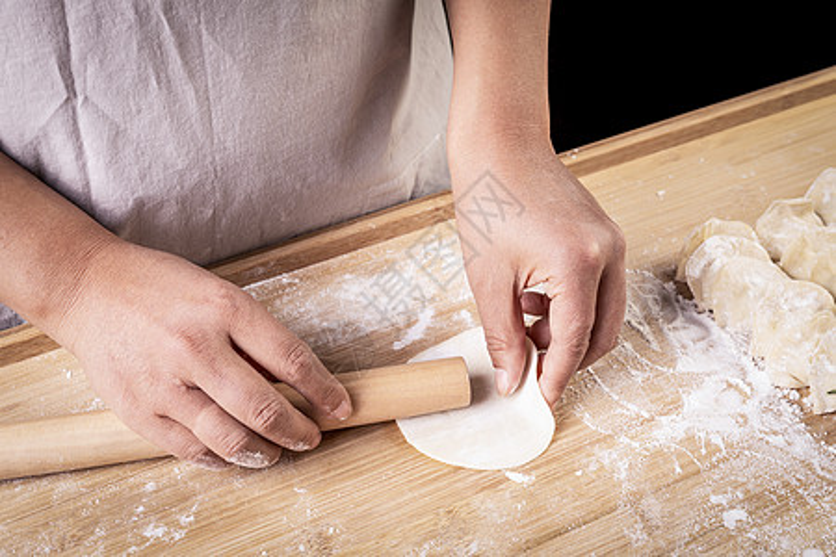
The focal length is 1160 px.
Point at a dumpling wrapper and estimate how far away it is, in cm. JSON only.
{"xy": [485, 414], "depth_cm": 62.8}
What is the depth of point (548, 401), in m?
0.609
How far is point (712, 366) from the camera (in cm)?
64.1
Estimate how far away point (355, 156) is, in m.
0.709
